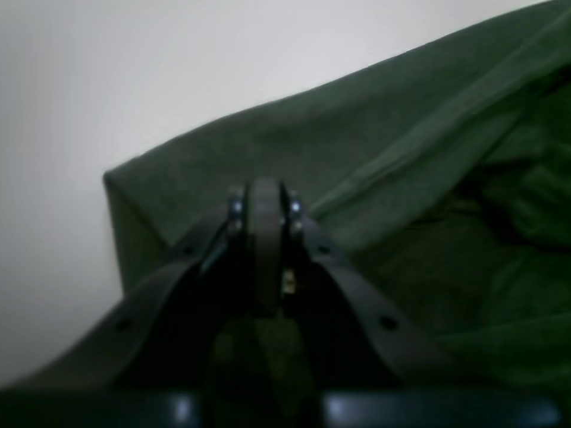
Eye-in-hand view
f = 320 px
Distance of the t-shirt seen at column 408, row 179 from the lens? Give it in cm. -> 17.8 cm
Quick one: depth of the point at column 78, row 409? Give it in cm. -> 3.5 cm
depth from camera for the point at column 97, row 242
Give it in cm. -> 19.2 cm
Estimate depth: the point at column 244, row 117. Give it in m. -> 0.187 m
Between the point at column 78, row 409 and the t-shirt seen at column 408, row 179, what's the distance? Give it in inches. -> 6.8 in
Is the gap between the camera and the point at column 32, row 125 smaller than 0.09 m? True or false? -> false
